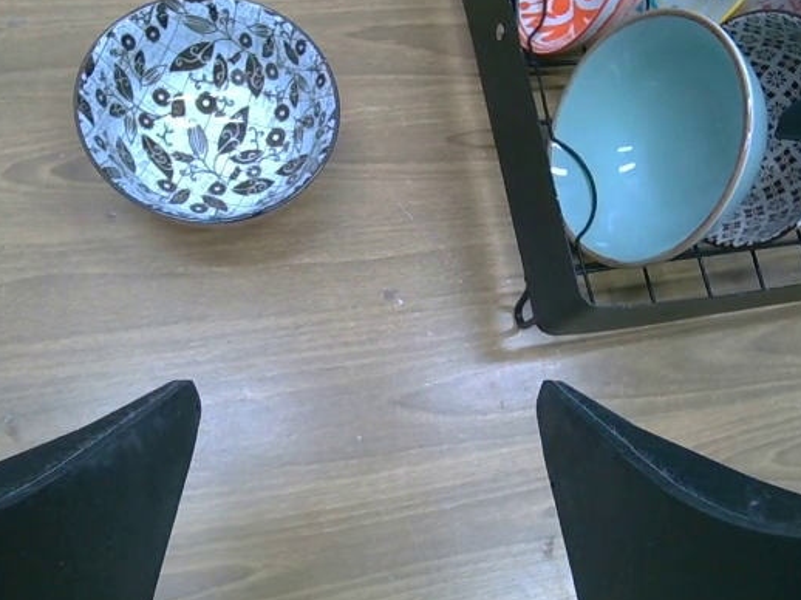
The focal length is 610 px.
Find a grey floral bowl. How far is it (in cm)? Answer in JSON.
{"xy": [207, 102], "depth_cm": 31.9}
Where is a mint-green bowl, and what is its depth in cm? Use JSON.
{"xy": [661, 112], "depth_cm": 30.4}
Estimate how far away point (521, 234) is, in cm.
31.2
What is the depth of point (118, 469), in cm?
10.8
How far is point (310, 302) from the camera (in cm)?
31.8
